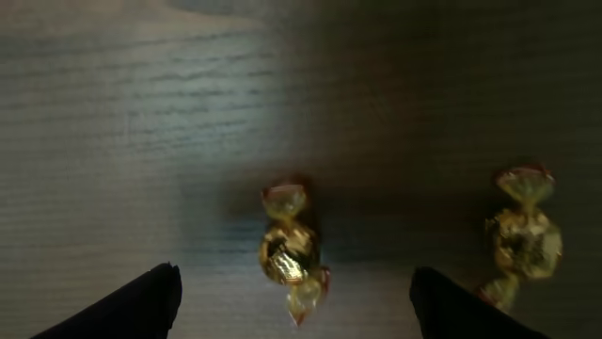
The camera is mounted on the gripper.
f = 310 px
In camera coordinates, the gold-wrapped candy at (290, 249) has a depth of 4.2 inches.
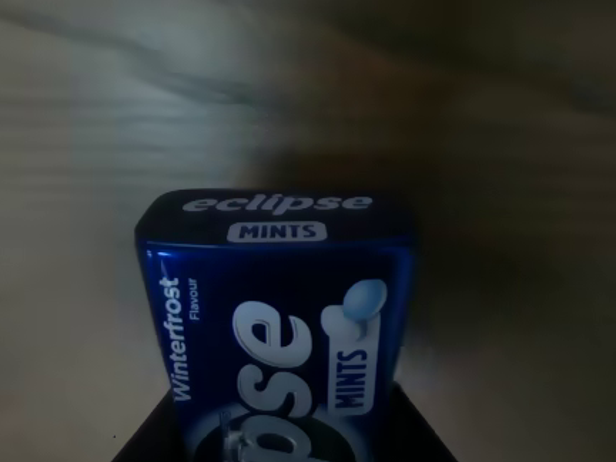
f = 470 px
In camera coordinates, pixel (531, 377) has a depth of 5.0 inches.
